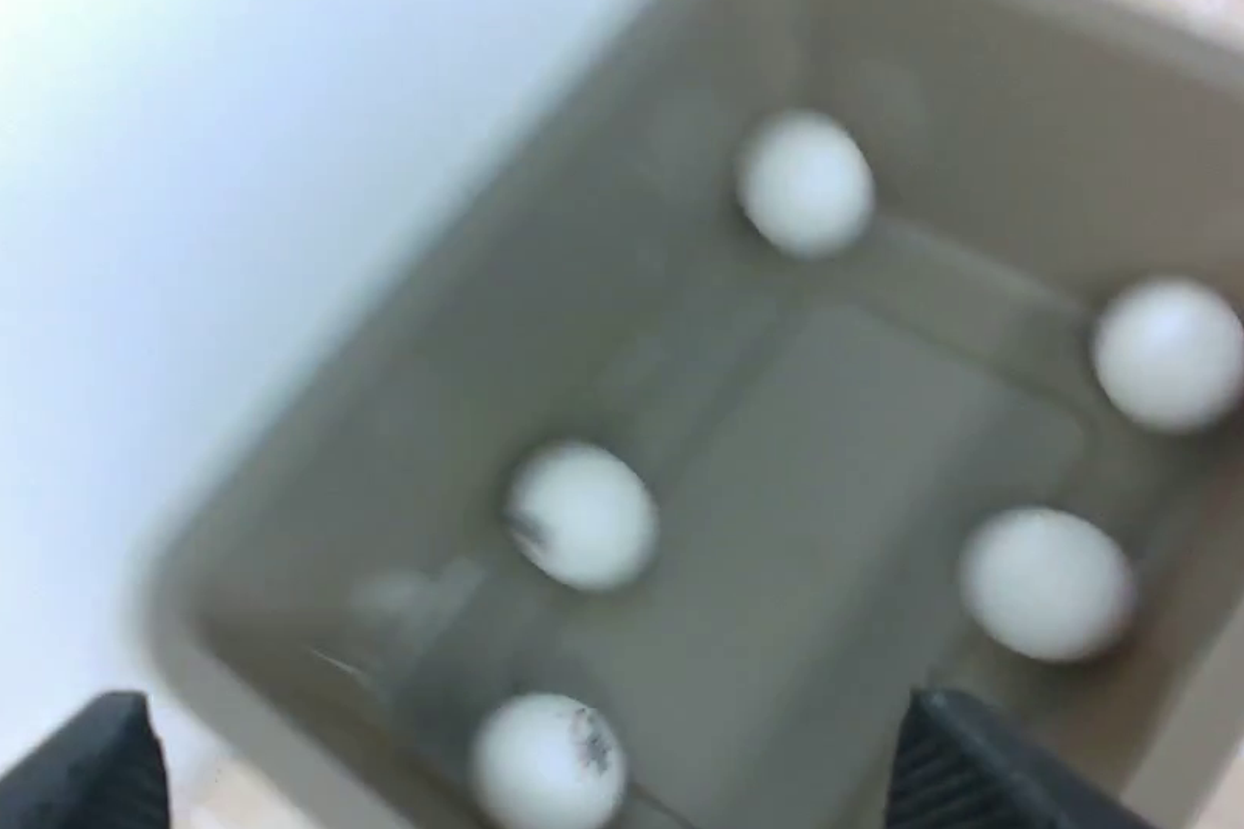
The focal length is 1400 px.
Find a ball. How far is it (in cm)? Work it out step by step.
Location: (1041, 572)
Edge pixels: (1023, 655), (1069, 515)
Apparent span = √((1069 − 1023)² + (655 − 515)²) = 147 px
Real span ≈ 4.1 cm
Depth = focal length × real span ÷ apparent span = 1400 × 4.1 ÷ 147 = 39.0 cm
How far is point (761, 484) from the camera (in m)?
0.448
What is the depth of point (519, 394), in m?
0.417
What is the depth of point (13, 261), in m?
0.272
